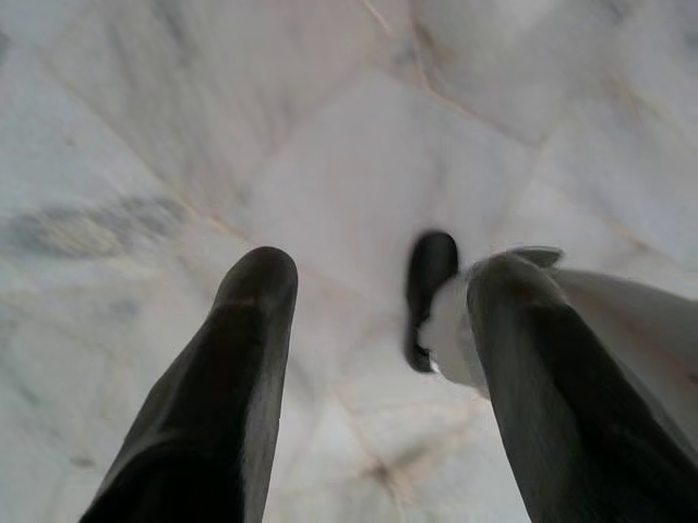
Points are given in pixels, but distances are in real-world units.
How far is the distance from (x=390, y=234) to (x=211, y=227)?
0.849 feet

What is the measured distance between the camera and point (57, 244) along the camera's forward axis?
25.56 inches

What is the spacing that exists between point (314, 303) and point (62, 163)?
0.418 m

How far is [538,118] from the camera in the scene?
1.999 feet

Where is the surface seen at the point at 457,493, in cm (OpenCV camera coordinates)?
(16.0, 35.0, 66.2)

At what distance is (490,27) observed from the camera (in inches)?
23.63

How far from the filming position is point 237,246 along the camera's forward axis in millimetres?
639

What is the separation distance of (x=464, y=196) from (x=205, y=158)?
1.215 feet

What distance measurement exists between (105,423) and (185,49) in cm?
56.8

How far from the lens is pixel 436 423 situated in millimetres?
651

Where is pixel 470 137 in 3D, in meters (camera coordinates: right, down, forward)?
(0.166, -0.172, 0.613)

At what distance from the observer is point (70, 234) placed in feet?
2.123

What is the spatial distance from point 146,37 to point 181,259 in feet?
1.039

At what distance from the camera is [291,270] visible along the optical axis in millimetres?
103

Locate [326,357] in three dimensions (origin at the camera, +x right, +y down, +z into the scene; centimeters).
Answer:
(-3.6, 14.2, 64.7)

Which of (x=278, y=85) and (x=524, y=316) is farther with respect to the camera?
(x=278, y=85)

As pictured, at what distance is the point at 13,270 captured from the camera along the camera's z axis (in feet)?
2.152

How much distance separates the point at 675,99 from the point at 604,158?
0.403 ft

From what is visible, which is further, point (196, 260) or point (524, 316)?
point (196, 260)

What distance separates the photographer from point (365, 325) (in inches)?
25.21

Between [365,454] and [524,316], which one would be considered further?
[365,454]
